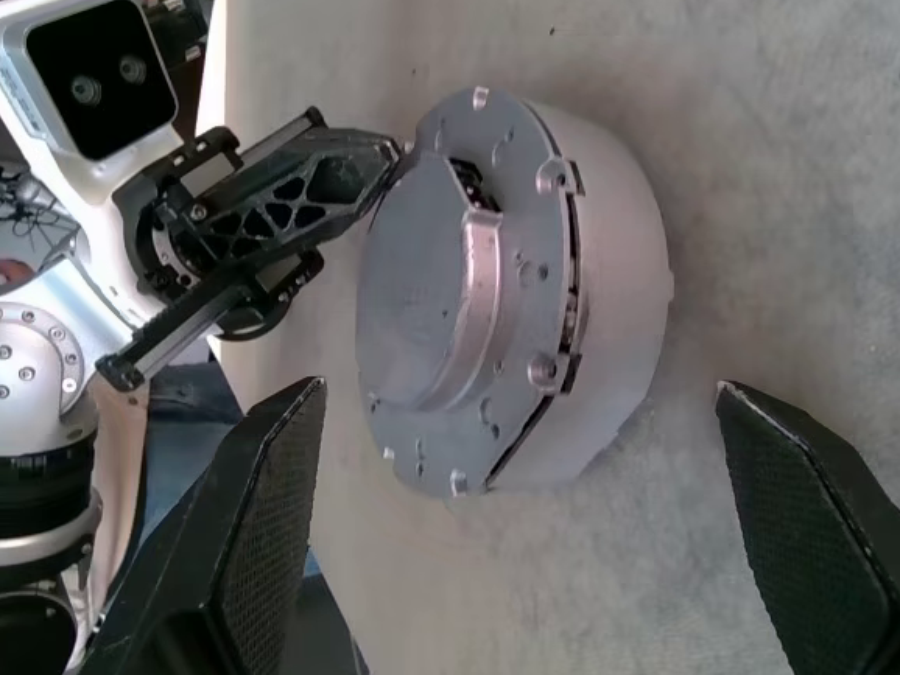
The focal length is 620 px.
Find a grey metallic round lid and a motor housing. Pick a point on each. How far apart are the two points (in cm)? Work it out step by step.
Grey metallic round lid: pixel (455, 302), depth ≈ 11.1 cm
Motor housing: pixel (620, 265), depth ≈ 9.9 cm
Gap across the image ≈ 2.7 cm
Depth gap = 11.1 − 9.9 = 1.2 cm
Total distance = √(gap across the image² + depth gap²) = √(2.7² + 1.2²) = 3.0 cm
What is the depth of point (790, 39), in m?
0.10
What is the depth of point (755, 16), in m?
0.11
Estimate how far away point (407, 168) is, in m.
0.16
